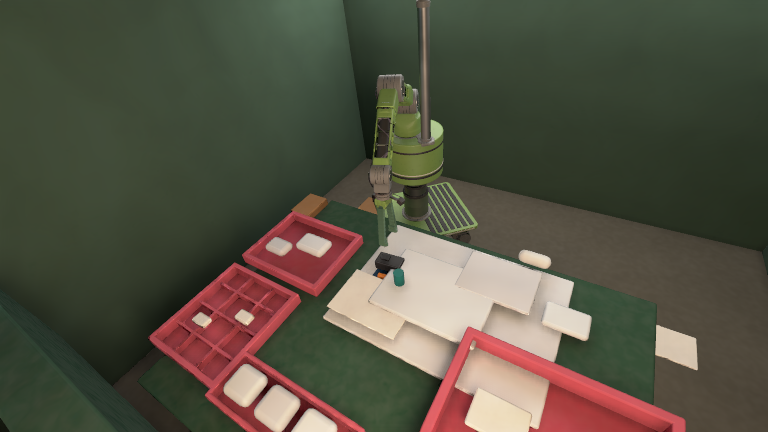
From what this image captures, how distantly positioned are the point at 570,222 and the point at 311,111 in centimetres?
236.4

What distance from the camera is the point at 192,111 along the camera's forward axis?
83.65 inches

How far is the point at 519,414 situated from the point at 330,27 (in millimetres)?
2998

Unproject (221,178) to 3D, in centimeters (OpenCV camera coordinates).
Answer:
(-113.2, -26.1, 242.4)

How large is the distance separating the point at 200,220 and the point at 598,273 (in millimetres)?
2786

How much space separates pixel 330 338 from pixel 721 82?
261.7 centimetres

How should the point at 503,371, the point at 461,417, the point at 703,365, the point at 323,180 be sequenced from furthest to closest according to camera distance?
the point at 323,180 → the point at 703,365 → the point at 503,371 → the point at 461,417

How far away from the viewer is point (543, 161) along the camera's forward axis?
288.7 cm

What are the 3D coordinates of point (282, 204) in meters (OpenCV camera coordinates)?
(-0.877, -0.099, 3.006)

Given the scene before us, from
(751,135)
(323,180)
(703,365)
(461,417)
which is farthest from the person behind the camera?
(323,180)

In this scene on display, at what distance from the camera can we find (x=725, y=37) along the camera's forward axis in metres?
1.918

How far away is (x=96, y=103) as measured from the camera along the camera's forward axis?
5.614 feet

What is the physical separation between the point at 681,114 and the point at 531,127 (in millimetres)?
912

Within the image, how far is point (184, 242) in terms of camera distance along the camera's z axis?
2315 millimetres

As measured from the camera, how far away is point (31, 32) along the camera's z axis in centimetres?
145.9

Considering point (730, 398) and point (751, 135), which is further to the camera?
point (751, 135)

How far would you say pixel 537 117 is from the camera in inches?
106.31

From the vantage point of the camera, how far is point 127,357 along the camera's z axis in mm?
2195

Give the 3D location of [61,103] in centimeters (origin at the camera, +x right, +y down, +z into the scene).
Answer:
(-148.4, -51.8, 160.0)

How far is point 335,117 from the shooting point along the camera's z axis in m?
3.297

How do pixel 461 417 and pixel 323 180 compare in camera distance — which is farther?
pixel 323 180

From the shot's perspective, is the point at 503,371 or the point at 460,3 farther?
the point at 460,3

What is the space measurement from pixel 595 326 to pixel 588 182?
1.773 metres
